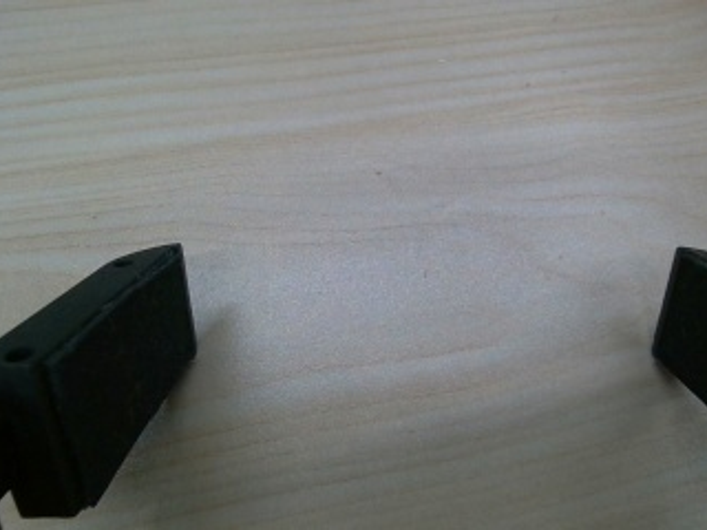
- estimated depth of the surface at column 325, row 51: 13.7 cm.
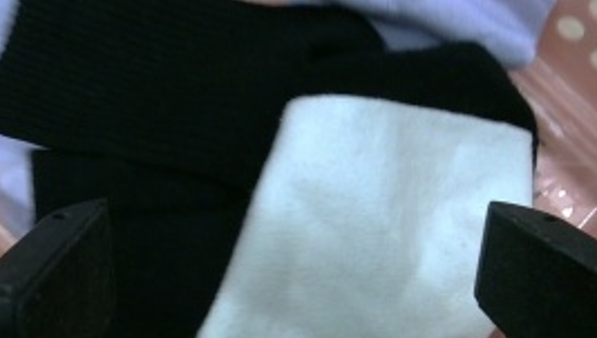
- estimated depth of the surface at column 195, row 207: 14.9 cm.
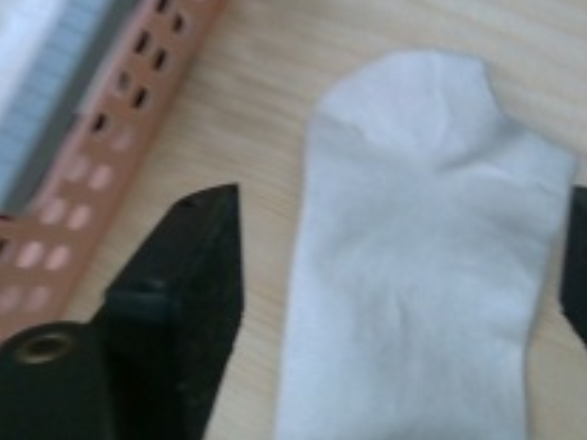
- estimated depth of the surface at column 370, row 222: 21.4 cm.
